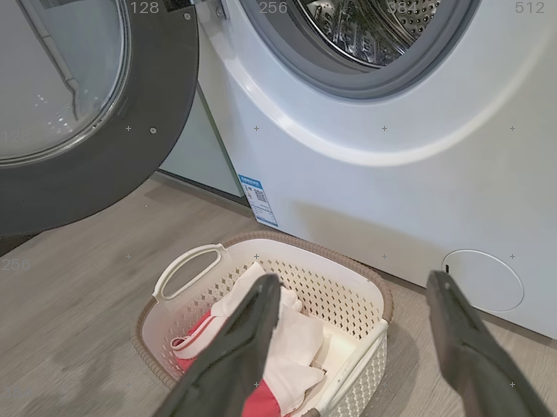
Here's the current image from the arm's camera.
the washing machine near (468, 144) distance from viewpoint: 33.7 cm
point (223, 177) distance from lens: 79.1 cm
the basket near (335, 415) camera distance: 32.6 cm
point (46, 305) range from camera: 82.3 cm
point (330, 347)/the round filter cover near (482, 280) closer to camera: the round filter cover near (482, 280)
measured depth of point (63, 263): 94.1 cm
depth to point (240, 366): 7.4 cm
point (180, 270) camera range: 51.5 cm
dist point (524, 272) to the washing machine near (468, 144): 17.5 cm
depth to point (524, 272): 37.2 cm
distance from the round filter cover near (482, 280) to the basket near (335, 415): 25.9 cm
